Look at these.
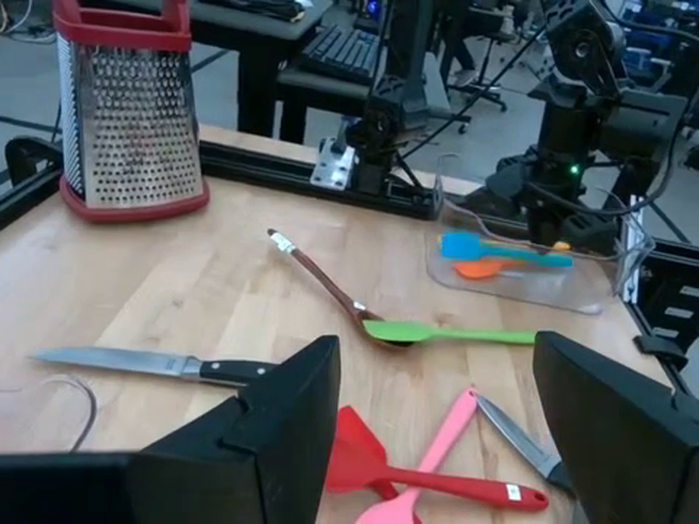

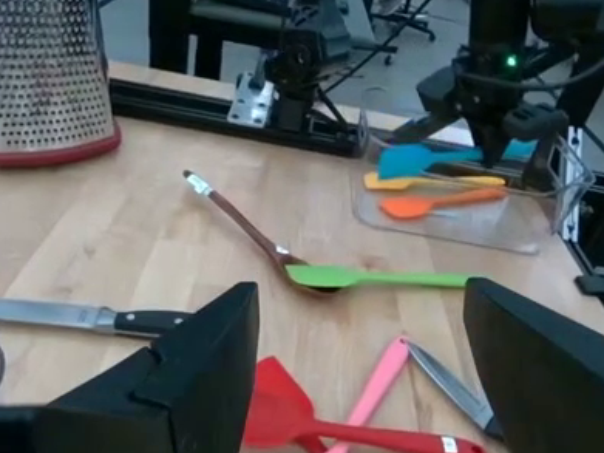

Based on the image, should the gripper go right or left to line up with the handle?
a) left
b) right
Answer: b) right
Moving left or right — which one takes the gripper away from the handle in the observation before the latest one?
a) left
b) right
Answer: a) left
